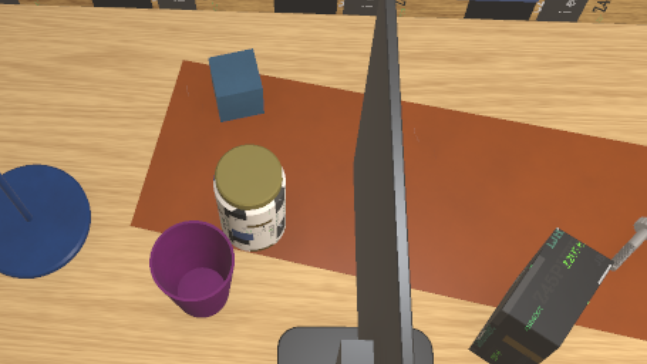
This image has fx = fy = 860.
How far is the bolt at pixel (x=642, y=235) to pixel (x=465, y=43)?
31.6 cm
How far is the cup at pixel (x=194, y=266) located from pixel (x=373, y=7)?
66.4 cm
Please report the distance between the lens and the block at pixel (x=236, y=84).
102.2 cm
